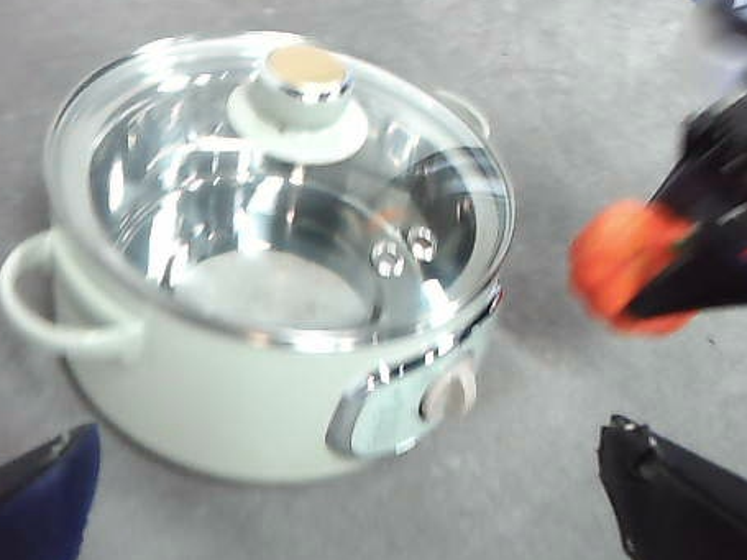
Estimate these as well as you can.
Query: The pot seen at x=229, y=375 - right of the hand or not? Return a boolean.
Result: False
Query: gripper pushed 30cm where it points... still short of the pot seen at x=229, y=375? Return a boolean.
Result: False
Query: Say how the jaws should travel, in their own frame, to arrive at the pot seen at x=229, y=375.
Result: Left: 5.4cm / down: 7.4cm / forward: 17.4cm
